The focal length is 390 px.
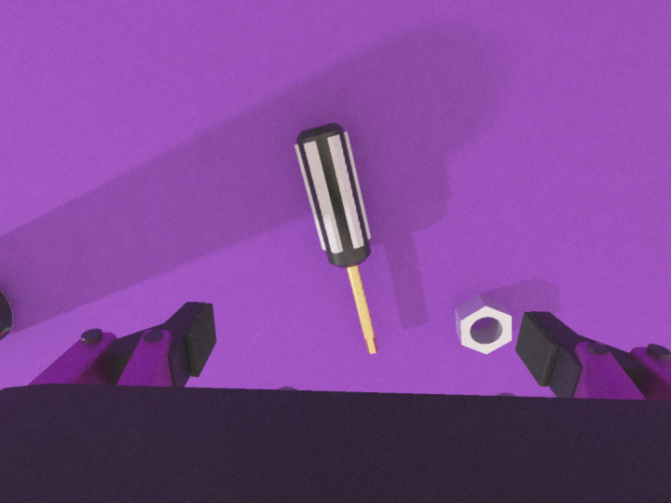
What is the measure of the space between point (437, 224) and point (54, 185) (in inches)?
7.97

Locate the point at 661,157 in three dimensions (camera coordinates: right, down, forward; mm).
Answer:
(152, -44, 180)

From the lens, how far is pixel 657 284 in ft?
0.663

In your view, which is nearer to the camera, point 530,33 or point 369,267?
point 530,33

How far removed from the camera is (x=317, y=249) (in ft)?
0.682

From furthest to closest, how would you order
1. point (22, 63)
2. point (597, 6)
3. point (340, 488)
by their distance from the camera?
point (22, 63)
point (597, 6)
point (340, 488)

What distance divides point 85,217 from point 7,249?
55 millimetres

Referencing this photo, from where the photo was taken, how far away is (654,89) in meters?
0.170

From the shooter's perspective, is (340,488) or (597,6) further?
(597,6)

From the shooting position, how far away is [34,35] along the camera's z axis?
179 millimetres

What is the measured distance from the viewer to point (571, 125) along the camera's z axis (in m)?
0.178

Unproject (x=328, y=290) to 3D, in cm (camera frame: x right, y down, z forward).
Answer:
(-0.4, 2.2, 21.6)

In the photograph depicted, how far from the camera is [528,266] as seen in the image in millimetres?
204

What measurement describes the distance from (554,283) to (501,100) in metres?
0.100

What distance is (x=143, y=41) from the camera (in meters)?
0.177

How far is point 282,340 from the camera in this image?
23.0cm
